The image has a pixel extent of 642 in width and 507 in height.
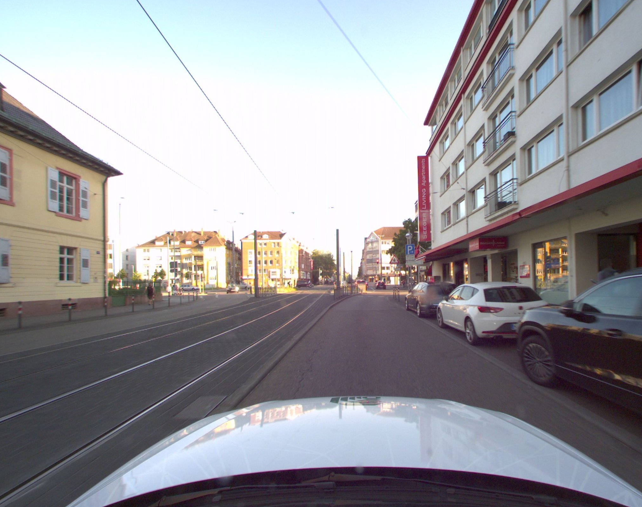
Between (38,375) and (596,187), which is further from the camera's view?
(596,187)

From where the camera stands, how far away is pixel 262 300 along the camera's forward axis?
25.2m

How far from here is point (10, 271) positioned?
16008 mm

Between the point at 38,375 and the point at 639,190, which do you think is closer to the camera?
the point at 38,375

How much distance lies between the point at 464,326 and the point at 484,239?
270 inches

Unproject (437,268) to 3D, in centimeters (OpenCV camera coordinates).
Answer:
(996, 128, 2504)

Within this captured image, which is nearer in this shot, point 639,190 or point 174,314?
point 639,190

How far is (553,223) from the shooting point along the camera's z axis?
9.98 metres

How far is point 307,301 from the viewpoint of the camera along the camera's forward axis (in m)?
22.5

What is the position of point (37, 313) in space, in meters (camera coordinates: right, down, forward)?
(-14.18, 3.08, 17.00)

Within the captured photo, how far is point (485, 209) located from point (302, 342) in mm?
12881

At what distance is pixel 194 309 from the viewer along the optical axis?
1942 cm

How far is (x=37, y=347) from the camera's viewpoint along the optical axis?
873cm

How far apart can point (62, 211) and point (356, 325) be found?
18.4 meters

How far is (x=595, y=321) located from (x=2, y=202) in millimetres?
21908

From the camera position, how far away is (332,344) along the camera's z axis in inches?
293

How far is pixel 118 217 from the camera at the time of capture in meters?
26.1

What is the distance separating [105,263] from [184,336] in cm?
1625

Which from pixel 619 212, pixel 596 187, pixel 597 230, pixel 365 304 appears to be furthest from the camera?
pixel 365 304

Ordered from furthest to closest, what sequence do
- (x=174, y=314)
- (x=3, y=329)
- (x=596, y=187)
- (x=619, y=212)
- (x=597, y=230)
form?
(x=174, y=314) > (x=3, y=329) > (x=597, y=230) > (x=619, y=212) > (x=596, y=187)

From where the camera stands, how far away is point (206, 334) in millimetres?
8978

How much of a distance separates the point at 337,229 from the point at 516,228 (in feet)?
66.7

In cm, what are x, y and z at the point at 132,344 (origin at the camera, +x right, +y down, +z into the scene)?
(-458, 227, 800)
